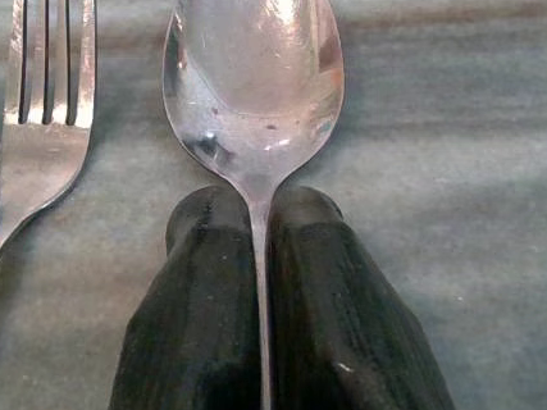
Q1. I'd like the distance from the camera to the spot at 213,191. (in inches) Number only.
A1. 4.2

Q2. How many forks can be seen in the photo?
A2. There is one fork.

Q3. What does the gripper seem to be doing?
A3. It seems to be picking up or placing a spoon.

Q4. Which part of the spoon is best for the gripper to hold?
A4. Its narrow handle

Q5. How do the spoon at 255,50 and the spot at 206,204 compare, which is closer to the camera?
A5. spot at 206,204

